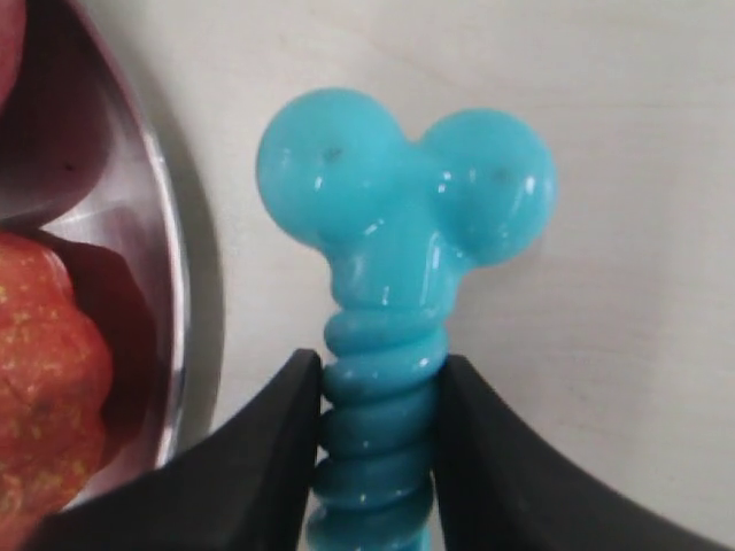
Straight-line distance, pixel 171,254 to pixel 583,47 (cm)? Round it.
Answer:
roughly 11 cm
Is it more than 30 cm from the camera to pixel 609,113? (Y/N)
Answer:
N
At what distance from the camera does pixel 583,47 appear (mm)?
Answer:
roughly 147 mm
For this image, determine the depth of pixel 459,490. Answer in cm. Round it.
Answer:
roughly 9 cm
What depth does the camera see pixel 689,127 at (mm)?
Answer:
roughly 146 mm
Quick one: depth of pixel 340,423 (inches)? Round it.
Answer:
roughly 4 in
